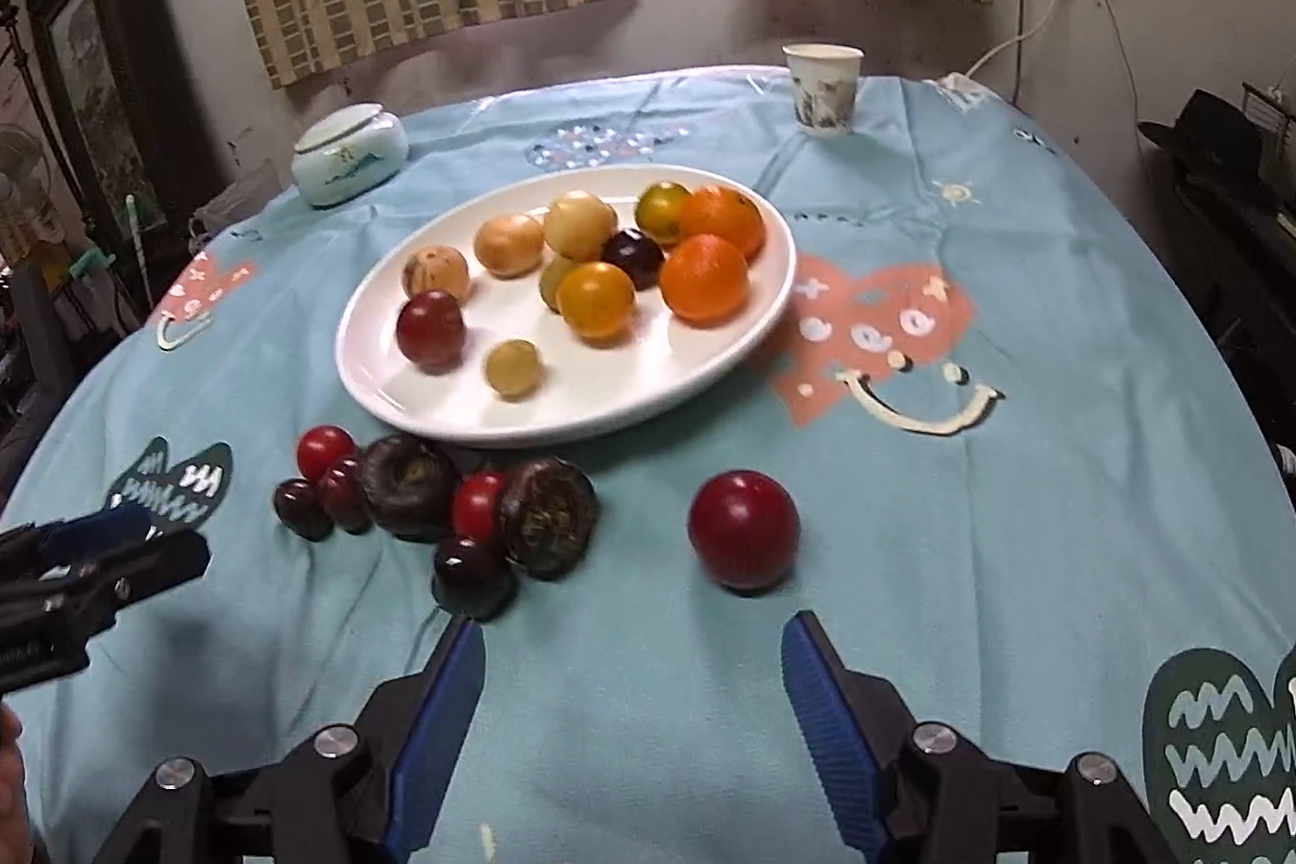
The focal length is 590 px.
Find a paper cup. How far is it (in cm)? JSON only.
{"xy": [823, 73], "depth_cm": 40.6}
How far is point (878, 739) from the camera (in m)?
0.076
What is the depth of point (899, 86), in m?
0.496
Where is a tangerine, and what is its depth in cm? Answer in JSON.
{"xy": [705, 282], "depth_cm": 27.1}
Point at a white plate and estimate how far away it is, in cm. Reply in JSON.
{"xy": [652, 364], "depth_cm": 27.8}
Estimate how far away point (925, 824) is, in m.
0.060
